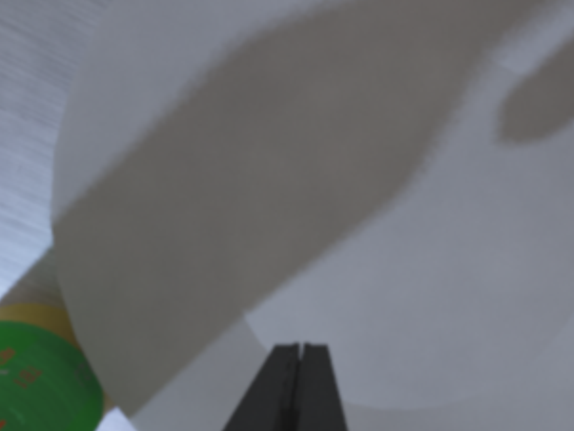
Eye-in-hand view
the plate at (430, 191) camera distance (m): 0.162
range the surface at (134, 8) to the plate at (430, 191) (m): 0.108
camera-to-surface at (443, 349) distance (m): 0.176
